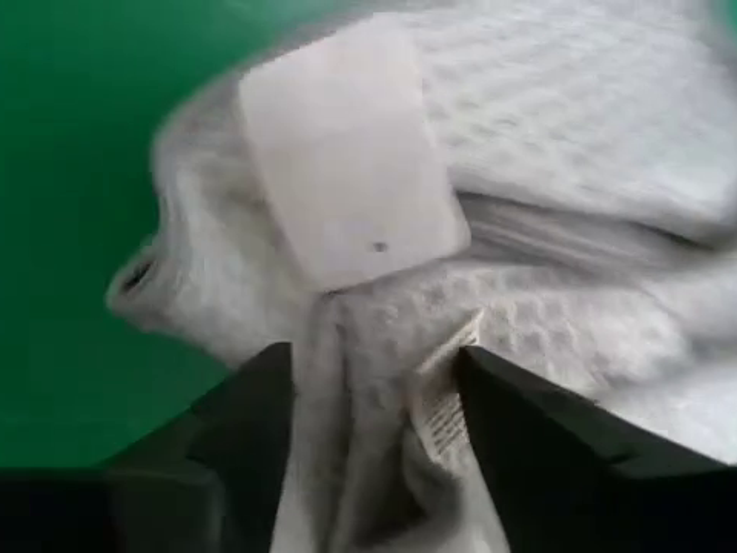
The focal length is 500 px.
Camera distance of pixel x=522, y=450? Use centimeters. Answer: 7.9
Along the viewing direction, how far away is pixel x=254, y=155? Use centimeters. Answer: 11.5
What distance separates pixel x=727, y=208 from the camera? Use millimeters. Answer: 145
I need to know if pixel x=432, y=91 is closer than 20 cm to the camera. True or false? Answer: True.
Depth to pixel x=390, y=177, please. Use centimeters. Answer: 12.0
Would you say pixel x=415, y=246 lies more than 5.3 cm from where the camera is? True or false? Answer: True.
